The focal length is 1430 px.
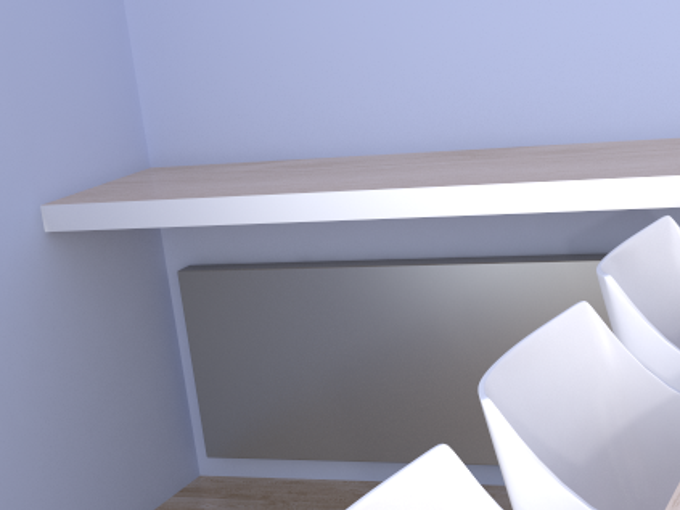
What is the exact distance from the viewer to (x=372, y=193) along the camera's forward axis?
294cm

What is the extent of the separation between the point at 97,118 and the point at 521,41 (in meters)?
1.05

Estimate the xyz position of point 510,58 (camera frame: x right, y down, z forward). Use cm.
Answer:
(39, -45, 323)

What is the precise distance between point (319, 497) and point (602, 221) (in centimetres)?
101

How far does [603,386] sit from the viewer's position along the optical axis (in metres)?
2.05

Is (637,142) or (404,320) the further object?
(404,320)

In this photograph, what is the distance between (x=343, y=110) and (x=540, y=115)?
50cm

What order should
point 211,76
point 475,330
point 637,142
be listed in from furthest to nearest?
point 211,76 → point 475,330 → point 637,142

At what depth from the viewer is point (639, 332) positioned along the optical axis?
217cm

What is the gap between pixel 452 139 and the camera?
3.34m

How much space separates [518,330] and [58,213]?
1080 millimetres

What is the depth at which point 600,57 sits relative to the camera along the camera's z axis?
314cm

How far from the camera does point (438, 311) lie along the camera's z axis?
11.1 feet

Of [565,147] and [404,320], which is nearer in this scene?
[565,147]

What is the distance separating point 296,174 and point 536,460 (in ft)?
5.60

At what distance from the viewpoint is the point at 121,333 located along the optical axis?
3.57 meters

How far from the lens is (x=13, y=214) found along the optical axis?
322 centimetres

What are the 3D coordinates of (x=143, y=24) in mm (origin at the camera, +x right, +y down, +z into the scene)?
(-485, -573, 3612)

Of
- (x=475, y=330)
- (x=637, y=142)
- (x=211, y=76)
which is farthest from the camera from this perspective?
(x=211, y=76)

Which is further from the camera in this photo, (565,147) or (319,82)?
(319,82)

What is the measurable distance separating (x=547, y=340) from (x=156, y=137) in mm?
1893

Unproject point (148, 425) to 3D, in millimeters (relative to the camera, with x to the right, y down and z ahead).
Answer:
(-480, 431, 3669)

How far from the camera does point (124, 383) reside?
3.58 metres
